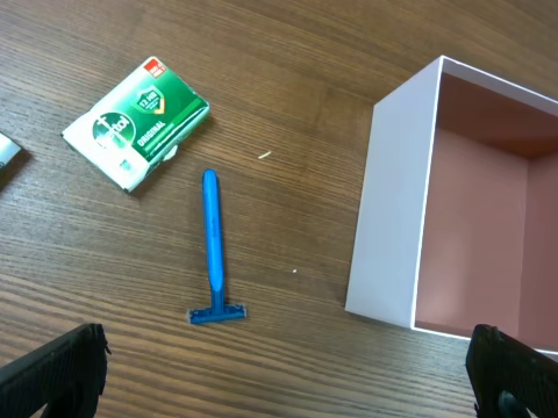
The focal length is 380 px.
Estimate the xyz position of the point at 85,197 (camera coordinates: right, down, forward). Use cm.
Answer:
(-13.8, -0.8, 27.2)

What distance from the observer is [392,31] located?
14.52 inches

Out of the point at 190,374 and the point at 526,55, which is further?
the point at 526,55

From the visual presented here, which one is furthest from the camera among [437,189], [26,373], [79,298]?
[437,189]

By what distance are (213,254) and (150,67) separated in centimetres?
14.2

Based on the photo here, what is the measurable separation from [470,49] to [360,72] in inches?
5.52

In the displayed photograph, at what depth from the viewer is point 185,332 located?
278mm

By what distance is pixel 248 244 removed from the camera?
300 mm

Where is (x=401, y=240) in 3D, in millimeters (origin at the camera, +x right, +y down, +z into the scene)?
(84, 22, 255)

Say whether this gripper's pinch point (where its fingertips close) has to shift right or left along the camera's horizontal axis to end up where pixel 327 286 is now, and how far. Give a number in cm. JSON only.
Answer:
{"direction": "right", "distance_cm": 3.9}

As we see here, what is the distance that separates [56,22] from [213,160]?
15.4cm

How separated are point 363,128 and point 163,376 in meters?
0.262

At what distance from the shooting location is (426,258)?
0.341 meters

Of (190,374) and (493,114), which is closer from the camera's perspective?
(190,374)

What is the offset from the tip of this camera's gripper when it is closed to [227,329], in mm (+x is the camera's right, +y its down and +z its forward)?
(-40, 57, 191)

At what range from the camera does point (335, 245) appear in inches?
12.58

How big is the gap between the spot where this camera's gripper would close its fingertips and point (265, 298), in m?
0.205

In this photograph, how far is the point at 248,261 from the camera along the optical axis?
0.976ft

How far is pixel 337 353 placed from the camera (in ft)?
1.006

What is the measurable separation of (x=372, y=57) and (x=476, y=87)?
108mm

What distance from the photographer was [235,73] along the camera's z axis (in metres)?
0.317

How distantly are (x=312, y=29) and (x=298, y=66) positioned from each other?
41 millimetres

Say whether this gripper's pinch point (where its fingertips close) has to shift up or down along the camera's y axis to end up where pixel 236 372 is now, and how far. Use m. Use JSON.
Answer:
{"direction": "down", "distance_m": 0.089}

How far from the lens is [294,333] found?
29.9 cm

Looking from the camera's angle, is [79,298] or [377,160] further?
[377,160]

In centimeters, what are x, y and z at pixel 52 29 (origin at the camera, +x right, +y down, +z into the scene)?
(-16.8, -13.4, 28.3)

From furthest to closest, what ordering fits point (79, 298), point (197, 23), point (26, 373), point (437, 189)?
point (437, 189)
point (197, 23)
point (79, 298)
point (26, 373)
